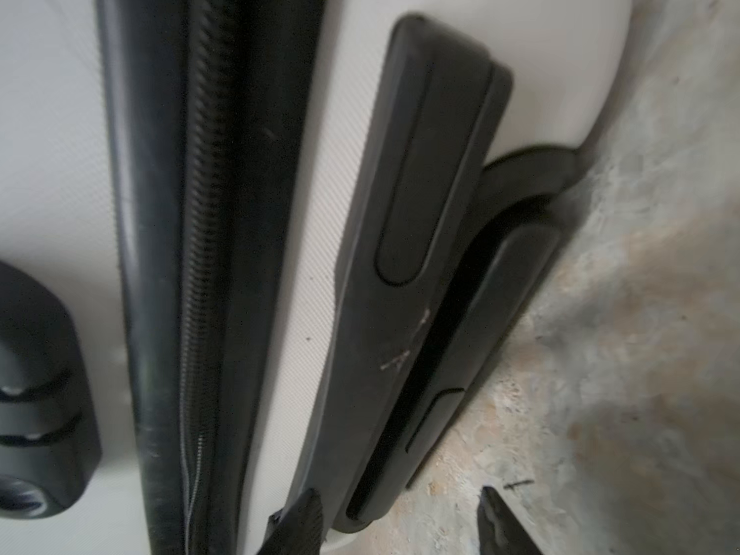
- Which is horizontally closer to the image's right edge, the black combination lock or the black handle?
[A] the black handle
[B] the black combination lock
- A
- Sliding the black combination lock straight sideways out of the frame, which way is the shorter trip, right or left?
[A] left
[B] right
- A
